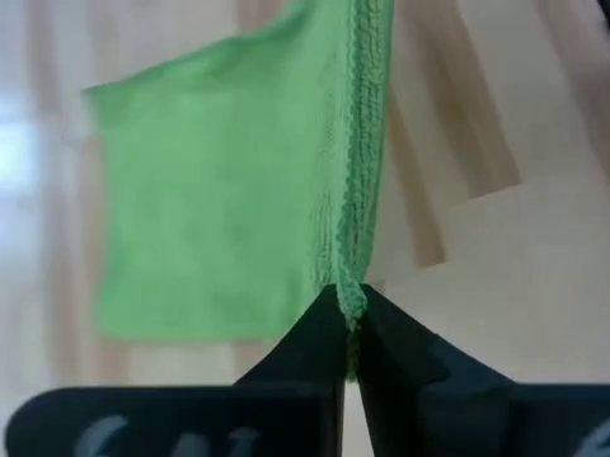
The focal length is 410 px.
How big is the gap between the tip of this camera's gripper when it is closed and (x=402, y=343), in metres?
0.04

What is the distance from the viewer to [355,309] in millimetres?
90

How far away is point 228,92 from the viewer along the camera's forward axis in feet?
0.89

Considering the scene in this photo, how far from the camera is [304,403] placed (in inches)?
1.34

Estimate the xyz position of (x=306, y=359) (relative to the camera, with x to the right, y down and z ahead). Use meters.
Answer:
(0.000, 0.021, 0.066)

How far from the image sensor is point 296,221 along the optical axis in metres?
0.24

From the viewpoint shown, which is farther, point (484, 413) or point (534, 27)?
point (534, 27)

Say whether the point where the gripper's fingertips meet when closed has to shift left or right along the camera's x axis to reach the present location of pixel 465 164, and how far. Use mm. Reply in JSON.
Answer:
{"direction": "right", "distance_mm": 69}

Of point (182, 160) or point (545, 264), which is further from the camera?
point (182, 160)

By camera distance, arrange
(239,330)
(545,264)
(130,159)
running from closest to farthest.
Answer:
(545,264), (239,330), (130,159)

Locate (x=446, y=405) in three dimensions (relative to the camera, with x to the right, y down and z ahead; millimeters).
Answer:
(17, 21, 48)

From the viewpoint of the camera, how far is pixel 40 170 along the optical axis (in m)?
0.34

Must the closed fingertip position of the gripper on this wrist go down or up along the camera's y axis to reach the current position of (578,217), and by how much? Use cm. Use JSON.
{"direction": "up", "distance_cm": 2.5}

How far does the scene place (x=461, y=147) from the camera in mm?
205

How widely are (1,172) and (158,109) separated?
0.18 metres

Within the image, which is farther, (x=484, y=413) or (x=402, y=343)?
(x=402, y=343)

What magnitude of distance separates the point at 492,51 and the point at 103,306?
0.962 feet

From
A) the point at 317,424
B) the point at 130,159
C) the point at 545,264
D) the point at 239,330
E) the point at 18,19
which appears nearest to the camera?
the point at 317,424

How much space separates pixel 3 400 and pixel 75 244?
14.6 cm

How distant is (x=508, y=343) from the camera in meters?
0.19

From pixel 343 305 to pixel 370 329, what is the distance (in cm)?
1.1

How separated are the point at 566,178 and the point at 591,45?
0.207 ft

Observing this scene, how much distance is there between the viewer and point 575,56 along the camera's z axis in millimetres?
189

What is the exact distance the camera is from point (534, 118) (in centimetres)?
19.3

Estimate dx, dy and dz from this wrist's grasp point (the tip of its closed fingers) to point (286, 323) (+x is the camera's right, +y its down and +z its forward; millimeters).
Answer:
(-21, 34, 126)

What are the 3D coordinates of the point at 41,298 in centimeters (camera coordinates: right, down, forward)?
(-20.9, 5.6, 32.4)

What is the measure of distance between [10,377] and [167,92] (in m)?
0.26
